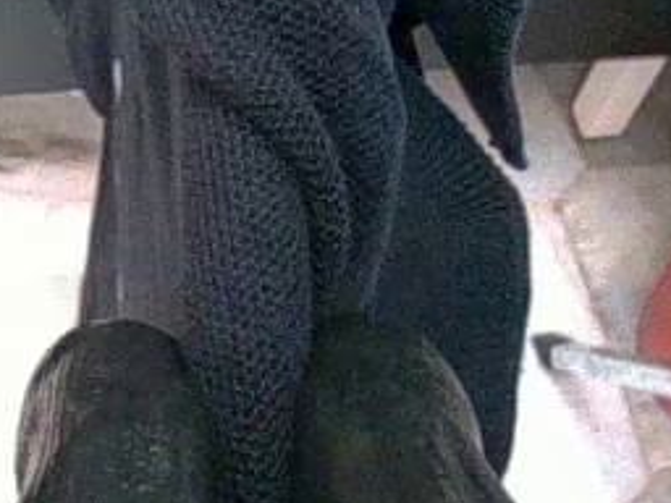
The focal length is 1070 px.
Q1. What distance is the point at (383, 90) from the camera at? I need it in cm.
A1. 9.0

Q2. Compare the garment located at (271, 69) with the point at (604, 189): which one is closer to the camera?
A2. garment located at (271, 69)

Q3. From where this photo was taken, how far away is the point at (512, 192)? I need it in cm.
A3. 14.7

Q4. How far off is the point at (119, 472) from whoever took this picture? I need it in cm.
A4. 6.5

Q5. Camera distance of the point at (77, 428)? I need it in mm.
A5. 68

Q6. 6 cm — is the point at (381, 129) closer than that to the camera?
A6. nope

